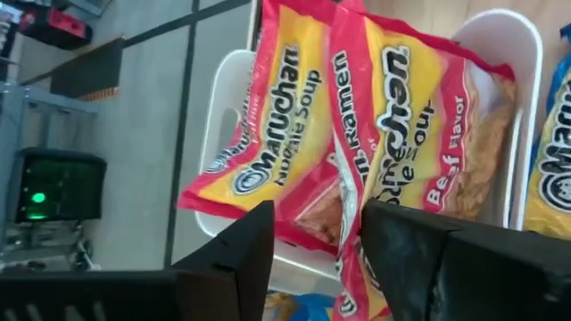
My fingers vs the white bin located at (498, 34): how far apart, left to right? Answer: About 0.086 m right.
My fingers vs the round logo located at (556, 183): how far apart, left to right? Answer: About 0.126 m right.
Find how much the white bin located at (498, 34) is above or below the end effector axis, per the wrist camera. Answer: A correction of 0.066 m up.
Find the distance between the round logo located at (556, 183) and the camera. Answer: Roughly 0.145 m from the viewpoint.
How far must the end effector move forward until its tips are level with the white bin located at (498, 34)? Answer: The white bin located at (498, 34) is 0.047 m ahead.
